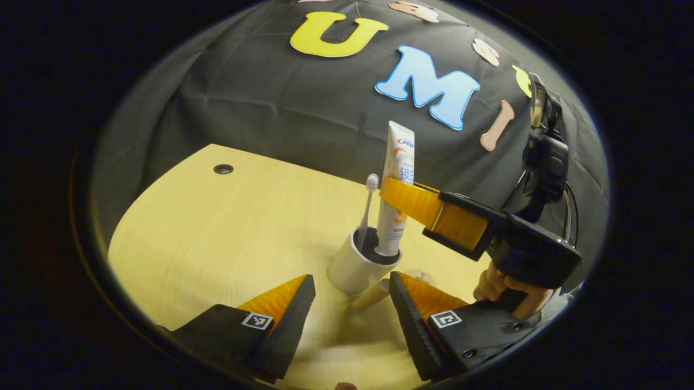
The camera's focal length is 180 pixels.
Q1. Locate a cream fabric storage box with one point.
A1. No cream fabric storage box in view, so I can't say.

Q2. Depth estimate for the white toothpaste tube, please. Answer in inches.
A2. The distance from the camera to the white toothpaste tube is 6.7 inches.

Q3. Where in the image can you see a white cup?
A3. (355, 265)

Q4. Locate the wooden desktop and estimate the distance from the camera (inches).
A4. (217, 238), 9.2 inches

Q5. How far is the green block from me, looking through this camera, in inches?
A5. There isn't a green block in this view.

